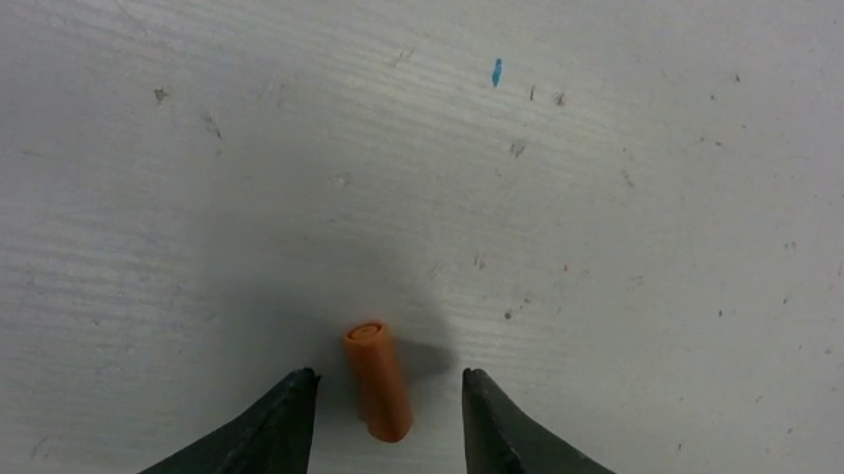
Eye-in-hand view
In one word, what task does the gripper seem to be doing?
Grasping
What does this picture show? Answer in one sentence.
A small orange cylindrical object sits on a scuffed, pale surface between two dark gripper fingers.
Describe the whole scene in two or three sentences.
A worn, whitish-grey surface covered in small dark specks and scratches fills the view, with a small blue mark near the top. Near the bottom, a short orange cylinder is positioned between the two black fingers of a gripper. A soft shadow falls on the surface around it.
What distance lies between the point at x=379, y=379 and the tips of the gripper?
approx. 0.004 m
